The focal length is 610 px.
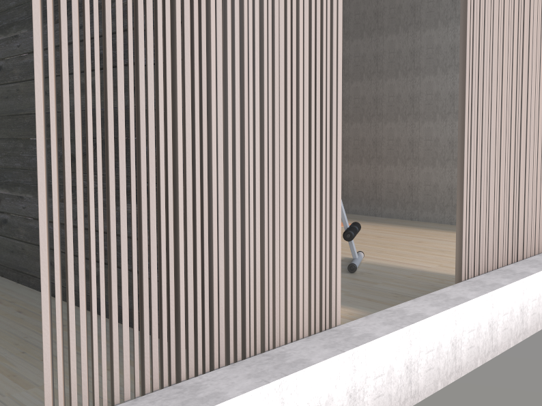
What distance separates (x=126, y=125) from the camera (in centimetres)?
296

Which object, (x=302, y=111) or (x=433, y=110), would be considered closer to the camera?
(x=302, y=111)

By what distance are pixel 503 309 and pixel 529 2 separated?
66.6 inches

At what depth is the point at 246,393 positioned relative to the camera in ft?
5.38

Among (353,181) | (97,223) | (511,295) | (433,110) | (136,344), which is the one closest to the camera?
(136,344)

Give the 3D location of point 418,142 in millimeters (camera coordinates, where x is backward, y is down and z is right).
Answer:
(-6677, -679, 1644)

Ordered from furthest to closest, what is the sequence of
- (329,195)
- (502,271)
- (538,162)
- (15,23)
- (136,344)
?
(15,23) > (538,162) > (502,271) > (329,195) > (136,344)

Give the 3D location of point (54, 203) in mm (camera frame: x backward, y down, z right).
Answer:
(-1448, 1, -508)

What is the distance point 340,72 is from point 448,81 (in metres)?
4.60

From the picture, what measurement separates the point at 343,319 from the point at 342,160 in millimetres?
4492

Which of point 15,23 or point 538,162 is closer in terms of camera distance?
point 538,162

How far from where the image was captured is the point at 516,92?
10.5 feet

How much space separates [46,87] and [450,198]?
14.4ft

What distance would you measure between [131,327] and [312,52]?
5.71 feet

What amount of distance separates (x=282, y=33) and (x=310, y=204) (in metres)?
0.58

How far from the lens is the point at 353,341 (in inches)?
79.9

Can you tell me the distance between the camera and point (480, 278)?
9.49 ft

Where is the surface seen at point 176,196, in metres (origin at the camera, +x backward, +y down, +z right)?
(-1.71, -0.02, -0.26)

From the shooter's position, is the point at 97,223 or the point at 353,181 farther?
the point at 353,181

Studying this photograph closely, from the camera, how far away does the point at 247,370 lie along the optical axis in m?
1.80

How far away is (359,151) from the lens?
7.27 m

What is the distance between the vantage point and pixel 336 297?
223cm

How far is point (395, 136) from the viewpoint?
6885 mm
